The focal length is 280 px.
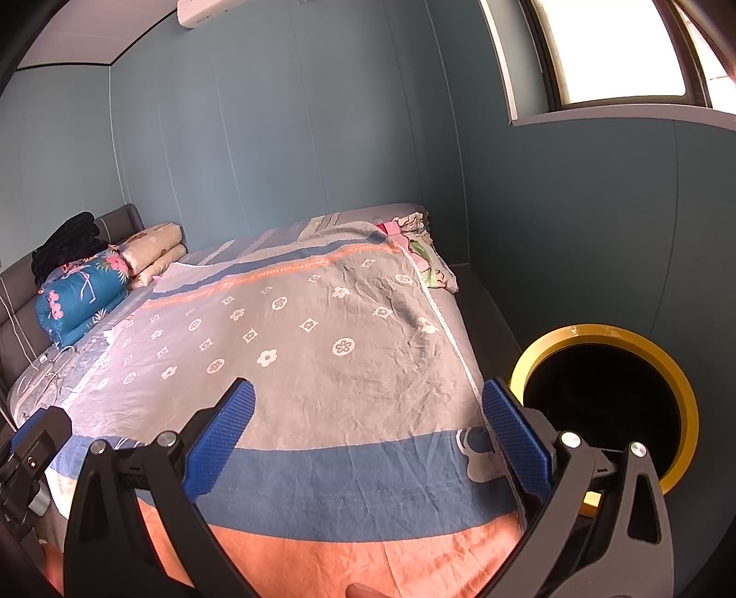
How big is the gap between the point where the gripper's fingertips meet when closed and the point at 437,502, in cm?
21.4

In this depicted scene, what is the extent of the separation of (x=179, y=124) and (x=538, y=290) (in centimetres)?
244.0

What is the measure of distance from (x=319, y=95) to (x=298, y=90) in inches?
5.75

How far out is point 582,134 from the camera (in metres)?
0.41

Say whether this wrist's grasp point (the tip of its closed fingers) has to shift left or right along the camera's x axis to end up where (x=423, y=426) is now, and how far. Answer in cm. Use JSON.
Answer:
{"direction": "right", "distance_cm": 6.6}

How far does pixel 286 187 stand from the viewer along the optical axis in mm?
1695

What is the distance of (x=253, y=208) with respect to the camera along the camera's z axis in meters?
1.77

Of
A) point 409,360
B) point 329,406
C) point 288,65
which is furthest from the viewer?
point 288,65

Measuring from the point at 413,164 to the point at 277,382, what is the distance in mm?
1534

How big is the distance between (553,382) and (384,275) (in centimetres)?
44.7

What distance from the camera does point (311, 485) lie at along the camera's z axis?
275mm

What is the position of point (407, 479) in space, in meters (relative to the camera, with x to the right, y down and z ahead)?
(0.041, 0.198, 0.263)

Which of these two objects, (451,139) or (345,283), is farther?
(451,139)

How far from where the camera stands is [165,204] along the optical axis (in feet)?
5.77

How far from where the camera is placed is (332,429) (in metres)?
0.35

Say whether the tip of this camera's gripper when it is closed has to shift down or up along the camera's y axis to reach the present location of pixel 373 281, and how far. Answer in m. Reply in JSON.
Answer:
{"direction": "up", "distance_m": 0.077}

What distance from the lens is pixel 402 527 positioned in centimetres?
21.2

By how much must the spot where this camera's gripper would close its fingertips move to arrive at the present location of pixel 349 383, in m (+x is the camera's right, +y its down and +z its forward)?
(-0.033, 0.098, 0.302)

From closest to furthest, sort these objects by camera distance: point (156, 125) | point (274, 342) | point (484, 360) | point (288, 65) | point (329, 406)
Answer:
point (329, 406) < point (274, 342) < point (484, 360) < point (288, 65) < point (156, 125)

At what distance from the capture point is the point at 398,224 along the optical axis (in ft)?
3.32

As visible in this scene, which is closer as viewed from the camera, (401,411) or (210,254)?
(401,411)

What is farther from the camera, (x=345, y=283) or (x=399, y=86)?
(x=399, y=86)

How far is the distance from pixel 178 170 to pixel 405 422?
2.29 metres

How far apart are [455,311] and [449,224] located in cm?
129.9

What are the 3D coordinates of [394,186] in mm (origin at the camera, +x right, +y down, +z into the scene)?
(153, -693, 1657)

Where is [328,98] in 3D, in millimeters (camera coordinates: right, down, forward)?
(-250, -1220, 1397)

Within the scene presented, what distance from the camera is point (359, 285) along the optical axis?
0.68 meters
